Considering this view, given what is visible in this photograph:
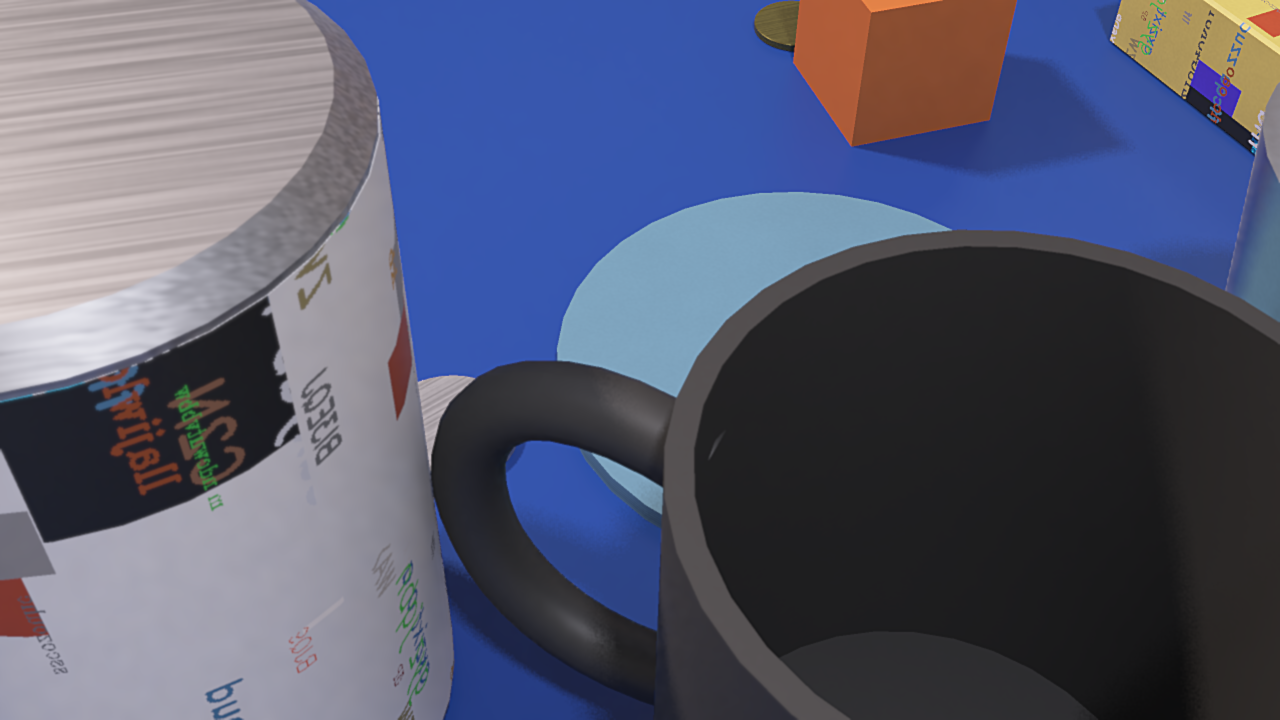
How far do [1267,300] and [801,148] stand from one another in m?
0.139

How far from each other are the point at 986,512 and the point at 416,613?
8.1 centimetres

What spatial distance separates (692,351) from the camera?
0.888ft

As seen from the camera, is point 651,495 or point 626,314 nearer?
point 651,495

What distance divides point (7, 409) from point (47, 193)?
23mm

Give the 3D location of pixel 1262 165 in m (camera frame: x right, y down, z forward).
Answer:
(0.085, -0.026, 0.196)

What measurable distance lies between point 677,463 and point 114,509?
0.179 feet

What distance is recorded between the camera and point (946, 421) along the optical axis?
0.192 metres

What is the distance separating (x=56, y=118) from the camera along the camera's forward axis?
143 mm

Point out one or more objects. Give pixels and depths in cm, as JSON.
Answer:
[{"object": "mug", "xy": [921, 494], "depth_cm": 20.3}]

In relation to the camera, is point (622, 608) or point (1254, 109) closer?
point (622, 608)

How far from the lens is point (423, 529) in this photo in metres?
0.187

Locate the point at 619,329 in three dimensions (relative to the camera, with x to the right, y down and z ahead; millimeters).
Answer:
(-4, -6, 275)

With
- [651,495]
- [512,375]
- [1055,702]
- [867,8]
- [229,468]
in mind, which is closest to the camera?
[229,468]

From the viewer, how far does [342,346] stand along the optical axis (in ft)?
0.485

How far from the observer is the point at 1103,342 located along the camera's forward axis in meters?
0.176

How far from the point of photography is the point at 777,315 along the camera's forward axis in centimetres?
16.3

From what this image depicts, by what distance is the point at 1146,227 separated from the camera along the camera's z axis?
0.304 m
